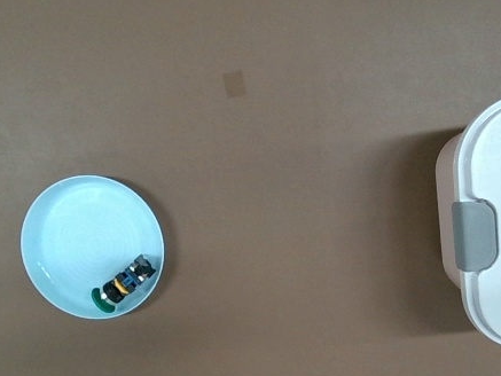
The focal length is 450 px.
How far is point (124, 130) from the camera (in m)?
0.55
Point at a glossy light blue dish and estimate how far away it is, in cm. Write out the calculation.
Position in the image: (87, 227)
Edge pixels: (92, 175), (92, 318)
Apparent size = 318 - 175 = 143 px
True size ≈ 18.2 cm
Distance = focal length × true size / apparent size = 450 × 18.2 / 143 = 57.3 cm
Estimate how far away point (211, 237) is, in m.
0.57
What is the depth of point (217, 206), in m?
0.56
